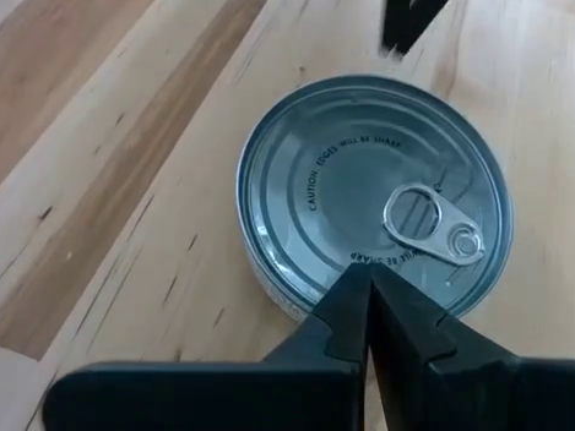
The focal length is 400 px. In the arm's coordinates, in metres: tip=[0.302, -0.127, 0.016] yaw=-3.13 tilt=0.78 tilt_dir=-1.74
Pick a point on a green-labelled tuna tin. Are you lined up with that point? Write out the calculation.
Green-labelled tuna tin: at (370, 186)
Where the gripper would land, going straight down: (347, 304)
Error right in the image ≈ 0.002 m
Error up in the image ≈ 0.031 m
Image right, in the arm's axes = (cos(yaw), sin(yaw)) = (cos(-3.13), sin(-3.13)) = (-1.000, -0.012)
Image up, in the arm's axes = (-sin(yaw), cos(yaw)) = (0.012, -1.000)
Move = error right × image right + error up × image up = 0.002 × (-1.000, -0.012) + 0.031 × (0.012, -1.000) = (-0.002, -0.031) m
New position = tip + move = (0.302, -0.127) + (-0.002, -0.031) = (0.300, -0.158) m
Distance to move = √((-0.002)² + (-0.031)²) = 0.031 m
Lined up (within 0.02 m)? 0.031 ≥ 0.02, so no
